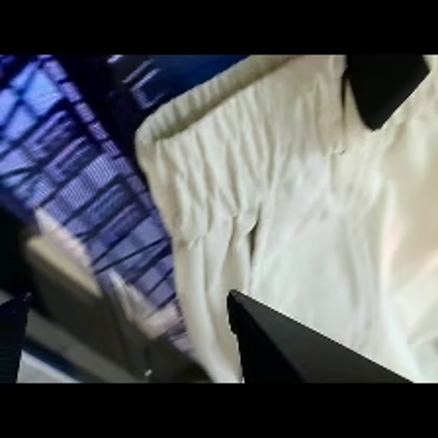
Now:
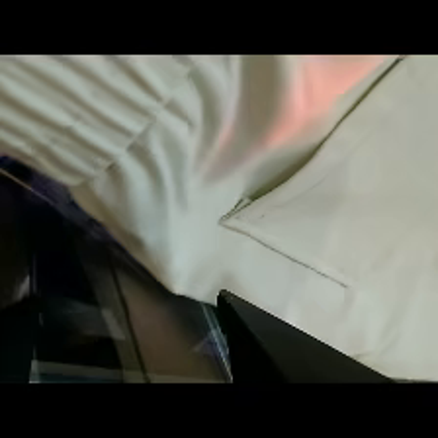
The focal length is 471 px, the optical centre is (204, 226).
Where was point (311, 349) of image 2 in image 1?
on the gripper
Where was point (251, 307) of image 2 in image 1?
on the gripper
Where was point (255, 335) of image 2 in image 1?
on the gripper
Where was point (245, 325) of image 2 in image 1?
on the gripper
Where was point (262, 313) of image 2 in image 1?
on the gripper
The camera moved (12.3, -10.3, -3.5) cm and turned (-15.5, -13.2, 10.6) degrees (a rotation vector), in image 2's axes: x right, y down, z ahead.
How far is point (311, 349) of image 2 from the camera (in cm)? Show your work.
Same point in image 1: it moves with the camera, so can't triangulate
Estimated depth ≈ 11.7 cm
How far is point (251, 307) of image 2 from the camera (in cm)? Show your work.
Same point in image 1: it moves with the camera, so can't triangulate
Estimated depth ≈ 14.9 cm
